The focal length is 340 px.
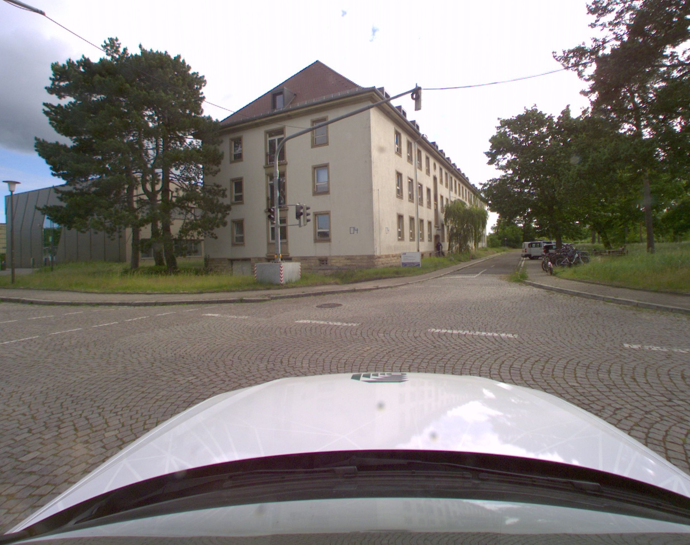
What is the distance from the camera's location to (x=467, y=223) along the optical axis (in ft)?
125

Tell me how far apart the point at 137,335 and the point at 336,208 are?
18418 mm

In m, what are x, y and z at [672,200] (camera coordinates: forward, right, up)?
(37.19, 39.79, 8.57)

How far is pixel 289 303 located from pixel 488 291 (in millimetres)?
6578

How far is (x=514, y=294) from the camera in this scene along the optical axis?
10252mm

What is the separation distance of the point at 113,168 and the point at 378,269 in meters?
17.3

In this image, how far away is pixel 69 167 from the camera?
73.3 feet

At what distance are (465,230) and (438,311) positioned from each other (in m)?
32.5

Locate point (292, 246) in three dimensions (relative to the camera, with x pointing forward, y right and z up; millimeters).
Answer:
(26423, -3910, 2001)

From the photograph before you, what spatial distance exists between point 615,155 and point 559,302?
18.9 ft

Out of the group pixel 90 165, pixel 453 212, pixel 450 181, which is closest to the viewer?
pixel 90 165

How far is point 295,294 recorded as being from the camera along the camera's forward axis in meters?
12.9

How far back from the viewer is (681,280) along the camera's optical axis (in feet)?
33.1

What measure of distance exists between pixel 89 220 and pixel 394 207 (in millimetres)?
19715

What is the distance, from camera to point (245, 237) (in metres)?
28.7

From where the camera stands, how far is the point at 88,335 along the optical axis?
727cm

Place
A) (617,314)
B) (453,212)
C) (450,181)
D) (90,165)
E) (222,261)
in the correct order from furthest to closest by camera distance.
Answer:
(450,181), (453,212), (222,261), (90,165), (617,314)

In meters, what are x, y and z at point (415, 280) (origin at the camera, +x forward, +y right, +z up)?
(16.44, 3.51, -0.39)

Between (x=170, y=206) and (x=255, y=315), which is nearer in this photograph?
(x=255, y=315)

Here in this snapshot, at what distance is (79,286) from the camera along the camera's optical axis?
16507 millimetres

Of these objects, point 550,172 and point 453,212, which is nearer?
point 550,172

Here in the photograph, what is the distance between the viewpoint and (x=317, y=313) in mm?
8529

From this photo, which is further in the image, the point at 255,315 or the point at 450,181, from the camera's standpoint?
the point at 450,181
